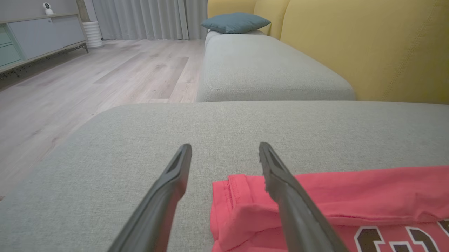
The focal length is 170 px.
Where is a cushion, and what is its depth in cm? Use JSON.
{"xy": [239, 22], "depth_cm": 143.2}
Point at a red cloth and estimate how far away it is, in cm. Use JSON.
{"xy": [391, 200], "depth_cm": 16.3}
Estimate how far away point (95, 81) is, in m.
1.486
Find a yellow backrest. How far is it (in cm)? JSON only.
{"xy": [377, 39], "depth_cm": 53.8}
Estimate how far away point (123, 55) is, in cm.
224.1
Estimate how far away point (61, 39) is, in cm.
191.1
